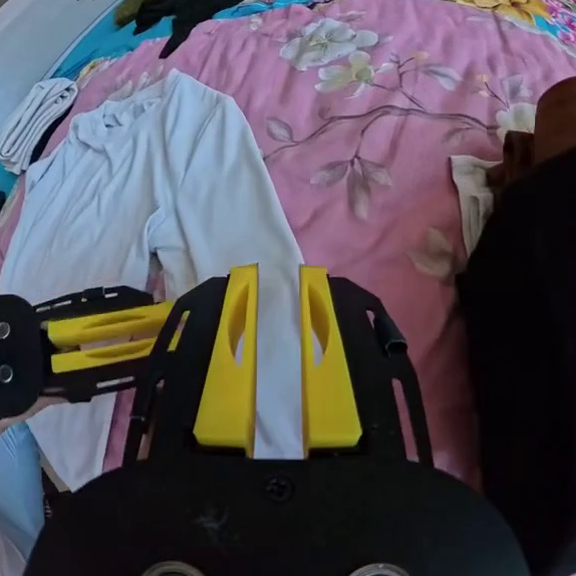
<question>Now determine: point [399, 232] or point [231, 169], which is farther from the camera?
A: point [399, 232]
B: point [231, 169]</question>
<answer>B</answer>
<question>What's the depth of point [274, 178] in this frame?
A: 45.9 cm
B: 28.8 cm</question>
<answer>B</answer>
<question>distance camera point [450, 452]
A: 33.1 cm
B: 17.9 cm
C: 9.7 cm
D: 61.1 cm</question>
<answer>B</answer>
